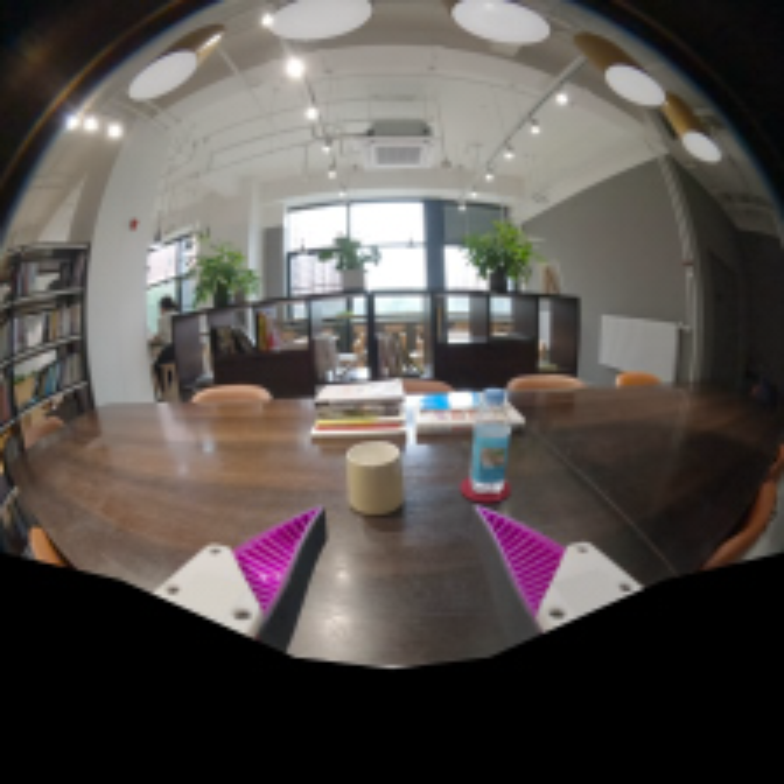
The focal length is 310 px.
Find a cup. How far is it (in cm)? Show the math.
Position in the image: (372, 470)
Endpoints: (348, 477), (400, 477)
Size in the image = 400 - 348 = 52 px
Actual size ~ 7.7 cm
Distance = focal length * actual size / size in the image = 310 * 7.7 / 52 = 45.9 cm
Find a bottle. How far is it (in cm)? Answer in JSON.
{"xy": [491, 428], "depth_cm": 44.7}
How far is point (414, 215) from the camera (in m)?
5.988
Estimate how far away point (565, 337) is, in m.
2.133
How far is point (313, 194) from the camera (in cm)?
528.5
